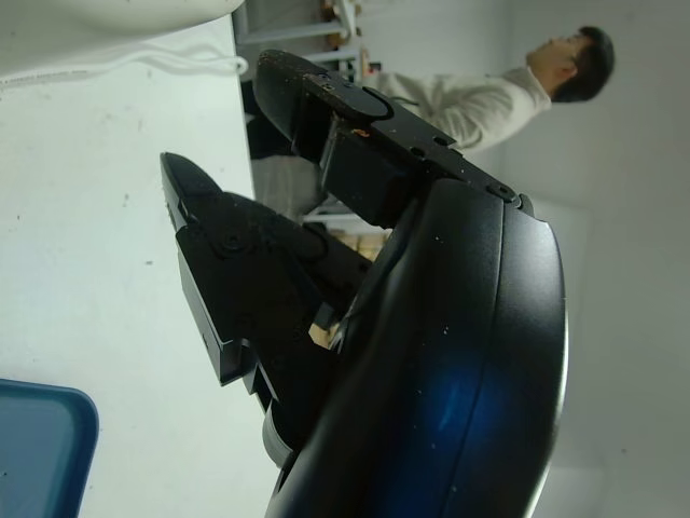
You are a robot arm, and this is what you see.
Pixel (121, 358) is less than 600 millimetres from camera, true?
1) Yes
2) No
1
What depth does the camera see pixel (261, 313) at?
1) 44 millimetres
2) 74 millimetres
2
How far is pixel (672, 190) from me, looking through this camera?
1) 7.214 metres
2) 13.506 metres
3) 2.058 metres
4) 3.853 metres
3
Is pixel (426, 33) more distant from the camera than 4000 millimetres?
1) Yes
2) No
2
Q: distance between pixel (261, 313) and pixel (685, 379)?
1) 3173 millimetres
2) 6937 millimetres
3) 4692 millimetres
1
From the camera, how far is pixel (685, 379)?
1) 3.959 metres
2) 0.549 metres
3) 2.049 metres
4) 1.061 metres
3
